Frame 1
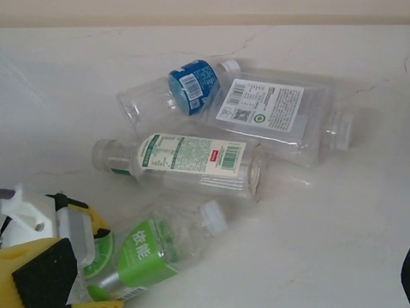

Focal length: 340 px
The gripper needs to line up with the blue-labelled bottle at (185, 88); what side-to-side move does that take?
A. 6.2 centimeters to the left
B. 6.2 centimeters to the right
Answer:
A
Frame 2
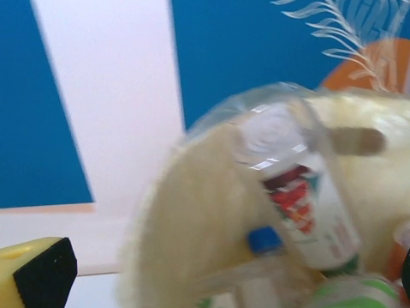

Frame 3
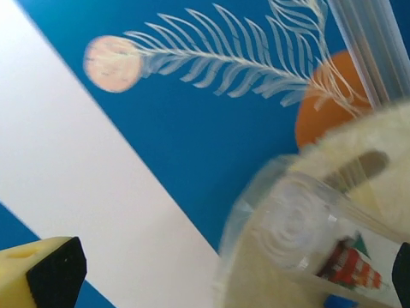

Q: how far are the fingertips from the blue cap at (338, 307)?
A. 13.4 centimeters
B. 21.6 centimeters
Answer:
B
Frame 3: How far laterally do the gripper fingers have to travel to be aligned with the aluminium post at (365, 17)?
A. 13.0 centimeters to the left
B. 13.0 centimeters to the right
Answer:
B
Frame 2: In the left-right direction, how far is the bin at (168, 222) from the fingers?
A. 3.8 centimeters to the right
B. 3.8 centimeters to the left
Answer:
B
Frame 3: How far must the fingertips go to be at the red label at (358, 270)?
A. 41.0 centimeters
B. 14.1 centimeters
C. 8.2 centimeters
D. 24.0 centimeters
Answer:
B
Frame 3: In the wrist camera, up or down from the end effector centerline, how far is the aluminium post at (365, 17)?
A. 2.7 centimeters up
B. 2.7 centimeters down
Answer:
A
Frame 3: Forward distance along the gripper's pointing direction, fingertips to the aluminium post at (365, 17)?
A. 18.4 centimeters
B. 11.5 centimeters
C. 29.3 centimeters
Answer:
C
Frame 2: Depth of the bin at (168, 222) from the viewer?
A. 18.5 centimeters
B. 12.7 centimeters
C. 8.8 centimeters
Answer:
A
